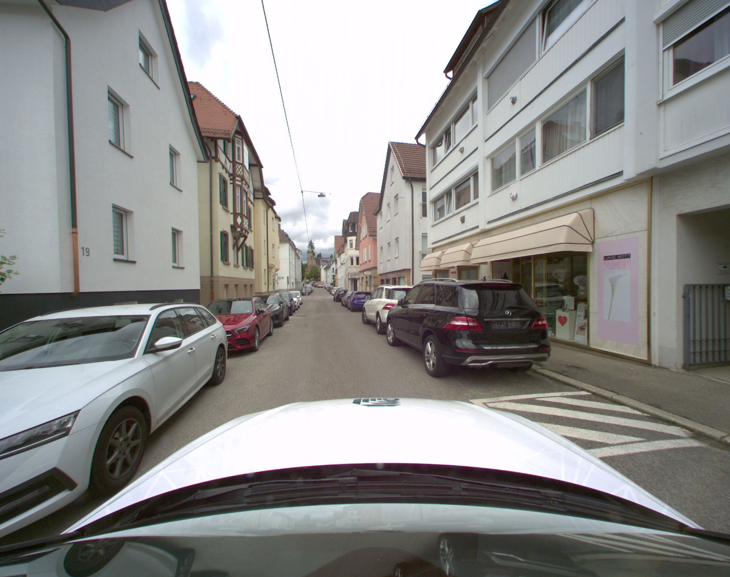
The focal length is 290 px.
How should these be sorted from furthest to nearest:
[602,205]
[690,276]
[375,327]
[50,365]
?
1. [375,327]
2. [602,205]
3. [690,276]
4. [50,365]

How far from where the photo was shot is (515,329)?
13.8 feet

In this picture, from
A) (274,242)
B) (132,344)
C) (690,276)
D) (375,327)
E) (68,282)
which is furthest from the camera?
(274,242)

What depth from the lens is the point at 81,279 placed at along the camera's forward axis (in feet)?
21.4

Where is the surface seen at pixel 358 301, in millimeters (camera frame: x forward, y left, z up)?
(19623, 390, -865)

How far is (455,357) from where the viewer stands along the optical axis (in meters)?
4.35

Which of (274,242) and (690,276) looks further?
(274,242)

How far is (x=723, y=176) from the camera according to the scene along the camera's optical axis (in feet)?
13.4

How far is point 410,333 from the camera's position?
629 cm

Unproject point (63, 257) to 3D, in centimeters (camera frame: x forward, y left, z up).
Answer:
(617, 632, 65)

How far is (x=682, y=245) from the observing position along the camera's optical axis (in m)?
4.76

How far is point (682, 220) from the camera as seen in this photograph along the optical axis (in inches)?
186

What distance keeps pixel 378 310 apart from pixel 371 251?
22864mm

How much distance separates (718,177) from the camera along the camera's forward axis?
4.15 metres

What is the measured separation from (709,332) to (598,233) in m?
2.45

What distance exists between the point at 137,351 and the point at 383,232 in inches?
943

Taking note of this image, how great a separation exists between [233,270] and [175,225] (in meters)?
8.09

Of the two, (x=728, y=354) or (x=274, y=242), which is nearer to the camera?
(x=728, y=354)

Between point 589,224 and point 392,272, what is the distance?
695 inches

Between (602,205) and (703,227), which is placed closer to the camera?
(703,227)

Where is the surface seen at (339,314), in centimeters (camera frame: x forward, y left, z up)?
(1774, 157, -162)

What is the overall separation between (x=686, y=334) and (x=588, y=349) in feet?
5.54

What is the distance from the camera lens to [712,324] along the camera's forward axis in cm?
488
